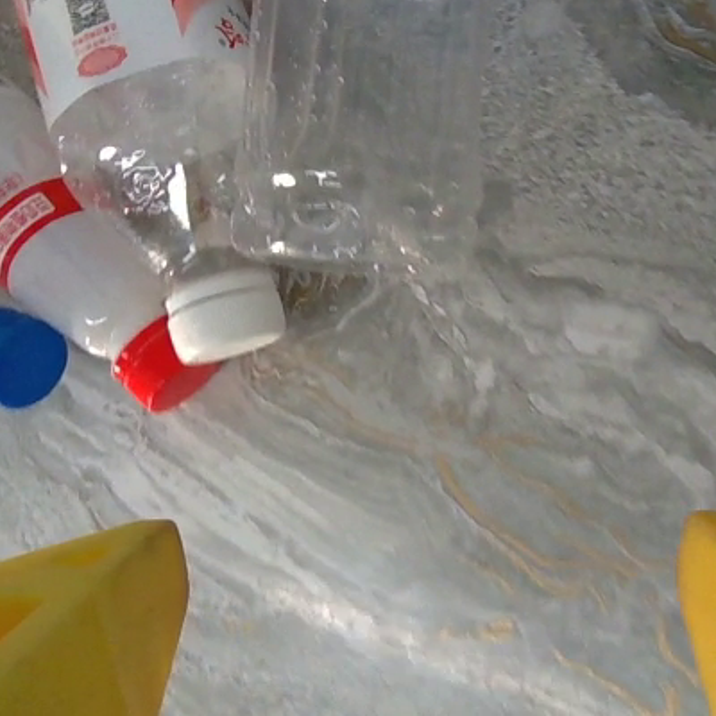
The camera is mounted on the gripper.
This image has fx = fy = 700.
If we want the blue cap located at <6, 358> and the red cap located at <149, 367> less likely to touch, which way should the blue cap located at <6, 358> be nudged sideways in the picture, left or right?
Left
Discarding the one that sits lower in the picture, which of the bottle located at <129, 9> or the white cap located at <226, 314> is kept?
The bottle
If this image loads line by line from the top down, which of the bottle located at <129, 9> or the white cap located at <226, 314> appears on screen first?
The bottle
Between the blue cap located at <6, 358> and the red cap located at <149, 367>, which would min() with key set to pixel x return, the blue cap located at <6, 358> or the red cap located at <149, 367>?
The blue cap
